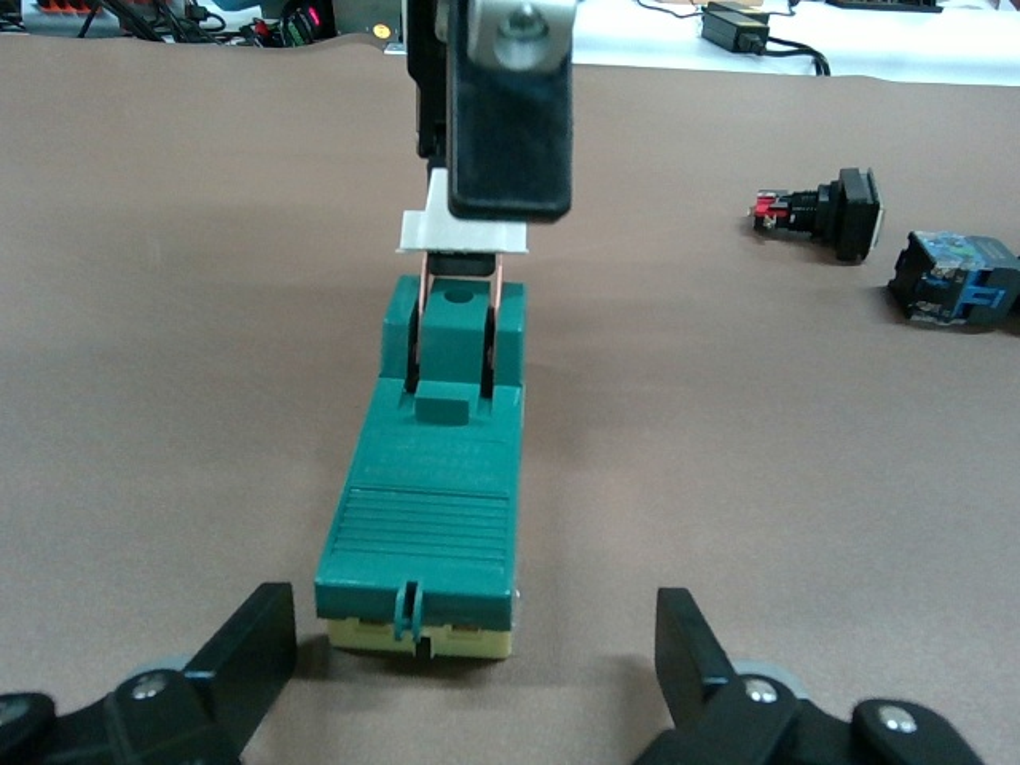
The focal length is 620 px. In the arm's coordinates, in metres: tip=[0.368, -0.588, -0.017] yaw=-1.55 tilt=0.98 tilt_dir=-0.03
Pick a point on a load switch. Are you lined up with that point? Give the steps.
Load switch: pixel (427, 510)
Spot straight below the gripper: (476, 622)
Error right in the image: about -0.012 m
Error up in the image: about 0.007 m
Image right, in the arm's axes = (cos(yaw), sin(yaw)) = (cos(-1.55), sin(-1.55)) = (0.021, -1.000)
Image up, in the arm's axes = (-sin(yaw), cos(yaw)) = (1.000, 0.021)
Move = error right * image right + error up * image up = -0.012 * (0.021, -1.000) + 0.007 * (1.000, 0.021) = (0.007, 0.012) m
New position = tip + move = (0.368, -0.588) + (0.007, 0.012) = (0.375, -0.576) m
Length of the move = sqrt(0.007^2 + 0.012^2) = 0.014 m
Lined up (within 0.02 m)? 0.014 < 0.02, so yes
